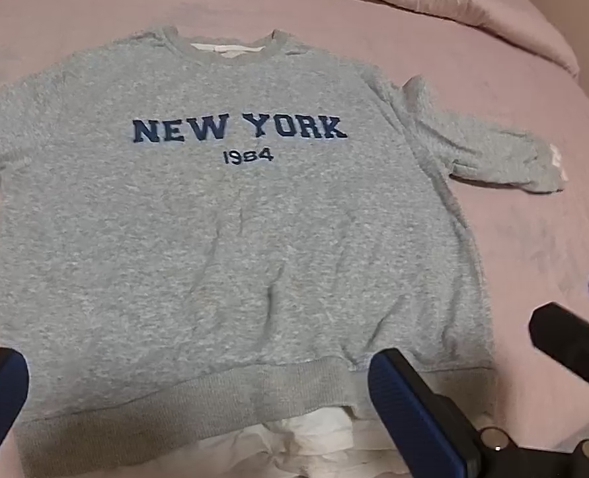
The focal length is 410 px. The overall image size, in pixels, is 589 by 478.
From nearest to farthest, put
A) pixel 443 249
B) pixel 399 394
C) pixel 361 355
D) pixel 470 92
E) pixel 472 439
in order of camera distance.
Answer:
pixel 472 439 → pixel 399 394 → pixel 361 355 → pixel 443 249 → pixel 470 92

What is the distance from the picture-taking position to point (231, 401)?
240 millimetres

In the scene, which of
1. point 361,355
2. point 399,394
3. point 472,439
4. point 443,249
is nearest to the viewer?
point 472,439

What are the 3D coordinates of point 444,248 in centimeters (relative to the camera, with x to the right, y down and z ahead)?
(14.2, 0.9, 36.5)

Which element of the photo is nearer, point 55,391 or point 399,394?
point 399,394

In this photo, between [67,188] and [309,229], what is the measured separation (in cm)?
20.4

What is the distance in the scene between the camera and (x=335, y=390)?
0.802ft

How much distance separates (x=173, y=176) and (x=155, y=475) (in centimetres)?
23.5

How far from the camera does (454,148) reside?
434 millimetres

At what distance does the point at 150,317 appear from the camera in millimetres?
255

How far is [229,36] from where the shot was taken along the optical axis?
464mm

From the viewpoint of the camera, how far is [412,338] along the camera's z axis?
0.307 m

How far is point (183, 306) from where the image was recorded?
26.7cm

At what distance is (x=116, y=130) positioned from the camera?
342 millimetres

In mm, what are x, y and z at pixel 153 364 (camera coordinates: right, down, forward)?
(-88, 81, 240)

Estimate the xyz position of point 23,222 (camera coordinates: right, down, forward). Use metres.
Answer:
(-0.209, -0.013, 0.266)

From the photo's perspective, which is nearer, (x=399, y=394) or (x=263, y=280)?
(x=399, y=394)

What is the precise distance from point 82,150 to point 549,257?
0.511 meters

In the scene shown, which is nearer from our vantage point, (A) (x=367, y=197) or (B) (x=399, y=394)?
(B) (x=399, y=394)

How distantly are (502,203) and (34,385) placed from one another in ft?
1.600

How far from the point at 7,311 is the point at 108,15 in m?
0.414

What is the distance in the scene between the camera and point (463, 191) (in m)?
0.423

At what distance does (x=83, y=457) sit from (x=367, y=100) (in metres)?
0.449
